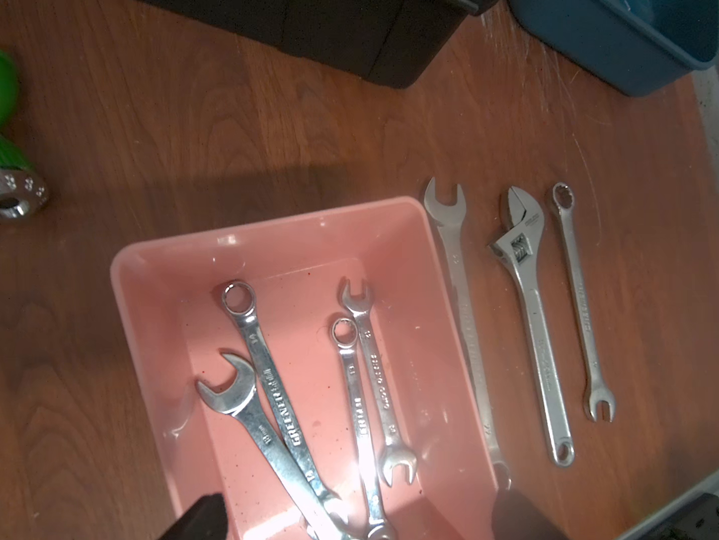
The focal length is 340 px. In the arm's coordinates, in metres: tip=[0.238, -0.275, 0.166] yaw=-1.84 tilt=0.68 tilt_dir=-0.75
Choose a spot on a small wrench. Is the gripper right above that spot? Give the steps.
Small wrench: pixel (381, 532)
Spot straight below the gripper: (289, 410)
Offset right in the image: about 0.068 m
Offset up in the image: about -0.086 m
Image right, in the arm's axes = (cos(yaw), sin(yaw)) = (cos(-1.84), sin(-1.84)) = (-0.266, -0.964)
Image up, in the arm's axes = (-sin(yaw), cos(yaw)) = (0.964, -0.266)
Move = offset right * image right + offset up * image up = 0.068 * (-0.266, -0.964) + (-0.086) * (0.964, -0.266) = (-0.101, -0.043) m
Goal = tip + move = (0.238, -0.275) + (-0.101, -0.043) = (0.137, -0.318) m
Distance to move = sqrt((-0.101)^2 + (-0.043)^2) = 0.110 m
Lined up (within 0.02 m)? 0.110 >= 0.02, so no
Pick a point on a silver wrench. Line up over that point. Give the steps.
Silver wrench: pixel (515, 248)
Spot straight below the gripper: (289, 410)
Offset right in the image: about 0.203 m
Offset up in the image: about 0.125 m
Image right, in the arm's axes = (cos(yaw), sin(yaw)) = (cos(-1.84), sin(-1.84)) = (-0.266, -0.964)
Image up, in the arm's axes = (-sin(yaw), cos(yaw)) = (0.964, -0.266)
Move = offset right * image right + offset up * image up = 0.203 * (-0.266, -0.964) + 0.125 * (0.964, -0.266) = (0.067, -0.229) m
Goal = tip + move = (0.238, -0.275) + (0.067, -0.229) = (0.305, -0.504) m
Distance to move = sqrt(0.067^2 + (-0.229)^2) = 0.239 m
Lined up to begin with (within 0.02 m)? 0.239 >= 0.02, so no
